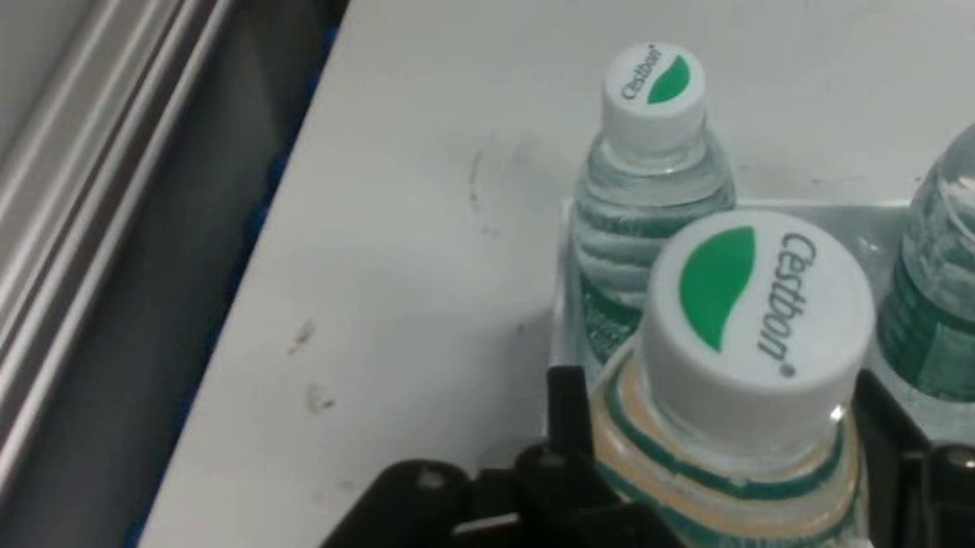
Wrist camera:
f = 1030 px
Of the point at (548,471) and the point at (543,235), the point at (543,235) is lower.
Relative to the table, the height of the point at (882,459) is 11 inches.
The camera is 17 inches above the table.
